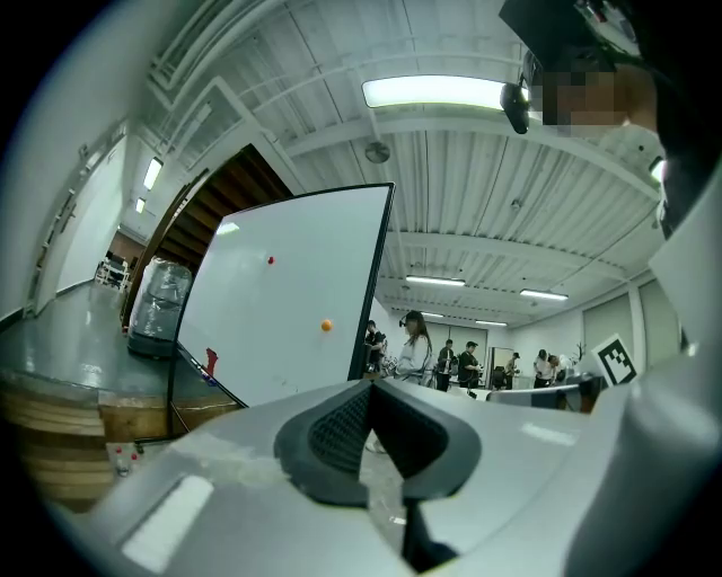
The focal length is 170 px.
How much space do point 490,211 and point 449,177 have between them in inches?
28.59

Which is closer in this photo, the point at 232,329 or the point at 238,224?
the point at 232,329

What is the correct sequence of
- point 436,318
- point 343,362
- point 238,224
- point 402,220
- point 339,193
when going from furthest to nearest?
point 436,318
point 402,220
point 238,224
point 339,193
point 343,362

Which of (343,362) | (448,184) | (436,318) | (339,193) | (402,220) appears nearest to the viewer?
(343,362)

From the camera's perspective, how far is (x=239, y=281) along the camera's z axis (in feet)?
2.087

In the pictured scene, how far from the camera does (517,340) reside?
356.0cm

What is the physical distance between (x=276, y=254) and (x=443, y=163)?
5.809 ft

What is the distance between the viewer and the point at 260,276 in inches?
23.64

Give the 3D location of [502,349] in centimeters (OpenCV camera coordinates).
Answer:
(371.2, 163.2, 369.0)

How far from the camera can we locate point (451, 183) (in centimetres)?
156.6

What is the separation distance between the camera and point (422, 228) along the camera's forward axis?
2.389m

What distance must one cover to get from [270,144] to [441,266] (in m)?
3.211

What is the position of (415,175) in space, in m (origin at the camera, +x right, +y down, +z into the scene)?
(0.557, -1.240, 1.601)

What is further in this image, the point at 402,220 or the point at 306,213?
the point at 402,220

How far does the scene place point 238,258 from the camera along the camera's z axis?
0.701 m

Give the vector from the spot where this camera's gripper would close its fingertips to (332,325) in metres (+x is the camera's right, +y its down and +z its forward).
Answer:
(-0.093, 0.042, 0.333)

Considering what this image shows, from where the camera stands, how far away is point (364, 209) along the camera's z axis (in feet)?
1.818

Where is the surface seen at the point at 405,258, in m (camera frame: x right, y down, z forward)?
(0.797, -0.594, 3.199)

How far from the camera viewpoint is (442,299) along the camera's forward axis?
12.559 ft

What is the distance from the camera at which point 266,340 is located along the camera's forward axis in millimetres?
488

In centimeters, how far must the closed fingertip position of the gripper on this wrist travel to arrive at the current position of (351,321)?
32.5

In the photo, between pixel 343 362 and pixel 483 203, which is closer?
pixel 343 362

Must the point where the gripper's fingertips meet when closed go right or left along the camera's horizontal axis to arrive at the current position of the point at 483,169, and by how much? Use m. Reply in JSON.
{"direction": "right", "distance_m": 1.184}

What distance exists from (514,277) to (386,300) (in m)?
2.843

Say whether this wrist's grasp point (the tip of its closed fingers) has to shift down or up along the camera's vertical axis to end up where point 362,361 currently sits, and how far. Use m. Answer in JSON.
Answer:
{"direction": "down", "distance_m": 0.123}

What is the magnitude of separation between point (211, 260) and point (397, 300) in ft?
12.330

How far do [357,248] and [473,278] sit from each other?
3.488 metres
